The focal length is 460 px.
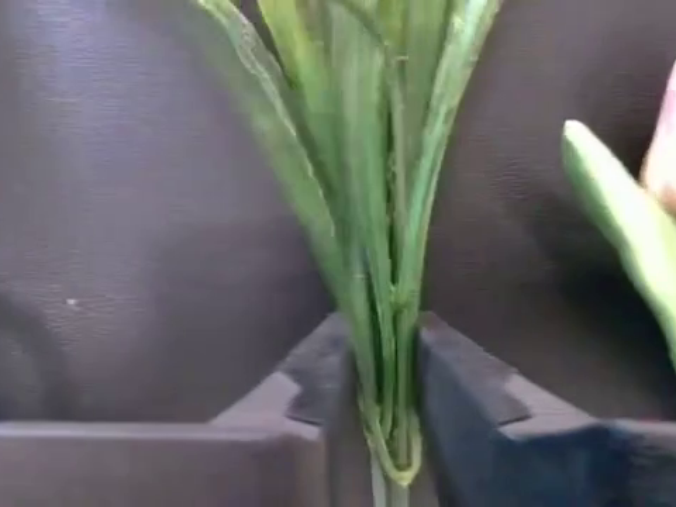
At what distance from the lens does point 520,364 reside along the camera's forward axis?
10.6cm

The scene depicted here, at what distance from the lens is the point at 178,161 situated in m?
0.105

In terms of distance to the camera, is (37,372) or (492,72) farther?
(37,372)

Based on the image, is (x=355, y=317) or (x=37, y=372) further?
(x=37, y=372)

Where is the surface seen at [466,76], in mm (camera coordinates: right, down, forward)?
(27, -37, 94)

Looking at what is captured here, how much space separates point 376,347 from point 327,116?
5.0 cm

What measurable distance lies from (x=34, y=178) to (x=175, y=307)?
47mm

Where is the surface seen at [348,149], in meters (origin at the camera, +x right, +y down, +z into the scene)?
(0.002, -0.021, 0.093)

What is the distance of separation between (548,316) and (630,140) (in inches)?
1.66

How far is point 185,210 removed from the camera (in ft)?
0.360

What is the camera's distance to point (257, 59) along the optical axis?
9.7cm

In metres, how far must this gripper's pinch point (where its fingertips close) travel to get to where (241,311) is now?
0.036

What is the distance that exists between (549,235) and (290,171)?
0.195ft

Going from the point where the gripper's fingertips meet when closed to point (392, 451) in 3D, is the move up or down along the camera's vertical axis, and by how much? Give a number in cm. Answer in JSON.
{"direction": "down", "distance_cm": 2.5}

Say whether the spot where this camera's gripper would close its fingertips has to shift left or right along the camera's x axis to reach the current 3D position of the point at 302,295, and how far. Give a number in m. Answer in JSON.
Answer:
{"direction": "left", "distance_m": 0.020}

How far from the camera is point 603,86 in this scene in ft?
0.313

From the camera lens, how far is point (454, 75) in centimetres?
9.4

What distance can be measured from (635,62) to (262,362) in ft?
0.350

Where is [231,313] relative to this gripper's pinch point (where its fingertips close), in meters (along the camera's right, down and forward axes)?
(-0.038, -0.005, 0.003)

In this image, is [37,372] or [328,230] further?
[37,372]

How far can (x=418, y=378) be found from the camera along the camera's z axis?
0.095 meters

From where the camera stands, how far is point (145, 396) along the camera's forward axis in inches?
4.66

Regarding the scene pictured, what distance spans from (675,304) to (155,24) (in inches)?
4.89

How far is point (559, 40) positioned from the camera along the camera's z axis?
95 mm

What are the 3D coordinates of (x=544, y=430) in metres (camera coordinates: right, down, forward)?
(0.026, 0.022, 0.057)
